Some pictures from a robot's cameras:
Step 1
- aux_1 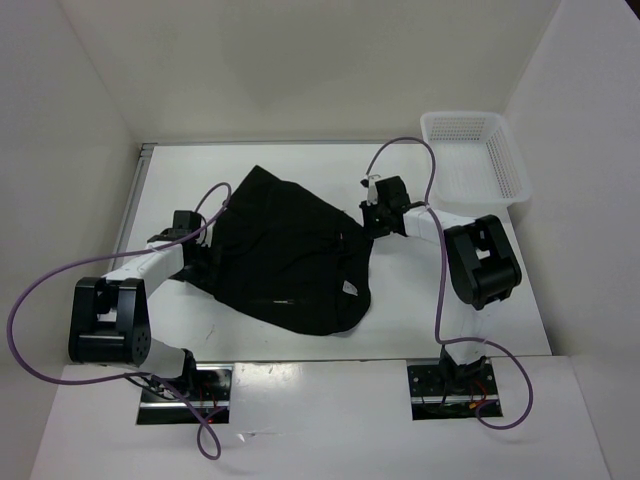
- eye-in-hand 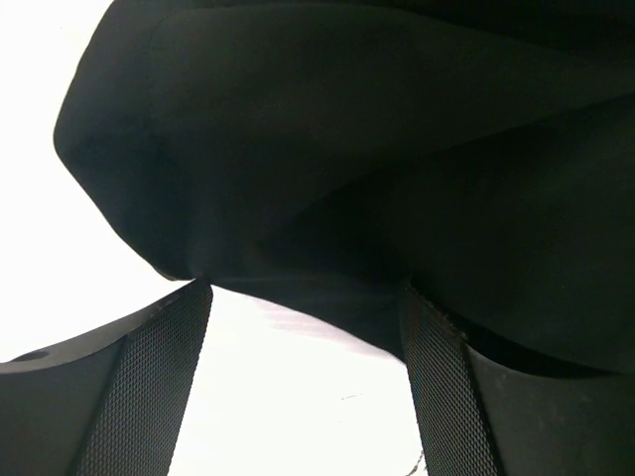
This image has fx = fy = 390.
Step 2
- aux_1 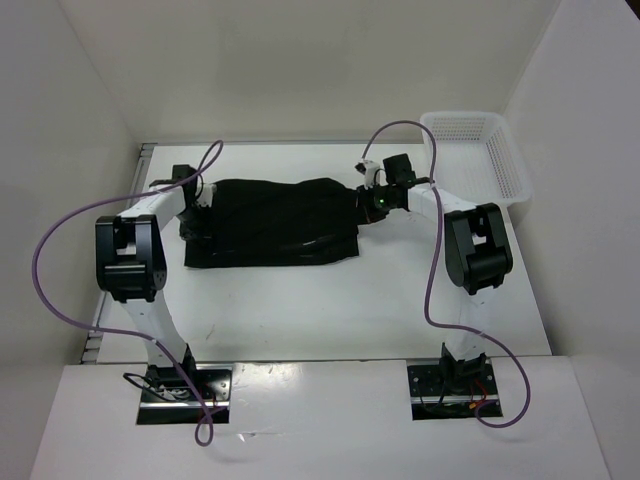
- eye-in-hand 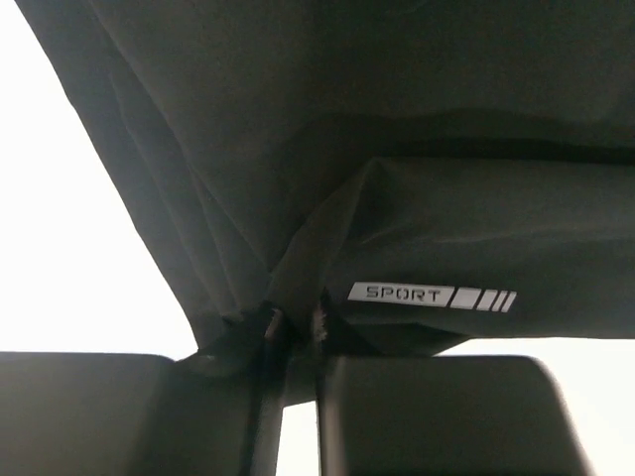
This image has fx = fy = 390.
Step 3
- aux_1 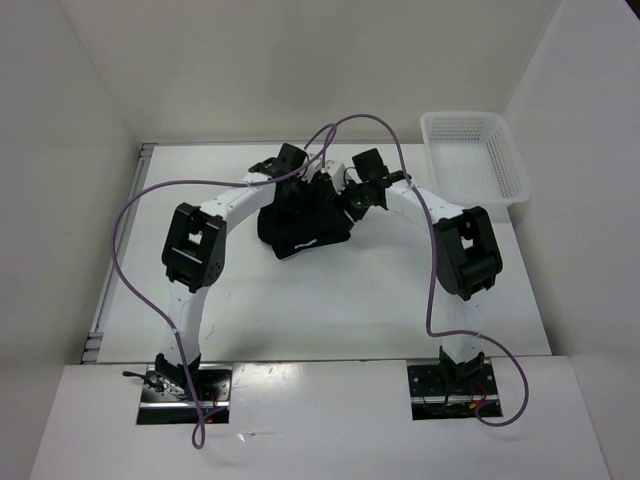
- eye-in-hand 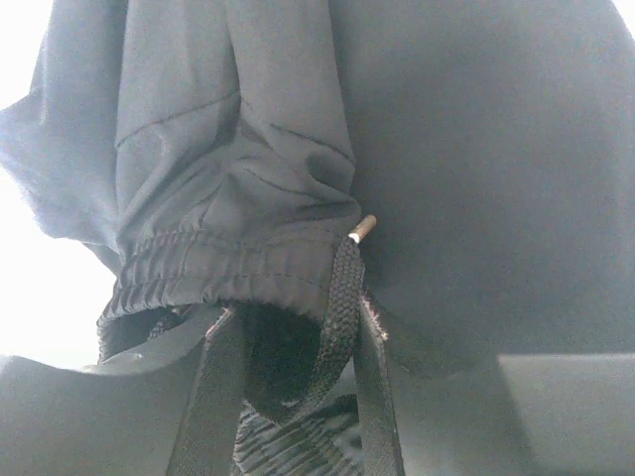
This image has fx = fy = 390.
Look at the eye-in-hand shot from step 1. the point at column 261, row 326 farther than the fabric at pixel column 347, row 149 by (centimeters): 5.1
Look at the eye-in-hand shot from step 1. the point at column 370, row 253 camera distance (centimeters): 14.2
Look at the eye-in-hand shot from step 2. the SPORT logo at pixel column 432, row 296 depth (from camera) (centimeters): 16.7
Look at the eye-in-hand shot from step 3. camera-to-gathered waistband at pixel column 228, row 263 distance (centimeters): 11.6
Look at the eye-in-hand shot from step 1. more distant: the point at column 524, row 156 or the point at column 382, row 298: point at column 382, row 298
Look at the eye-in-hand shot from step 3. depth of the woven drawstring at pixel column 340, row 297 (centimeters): 11.5
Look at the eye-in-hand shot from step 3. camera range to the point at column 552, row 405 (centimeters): 3.1
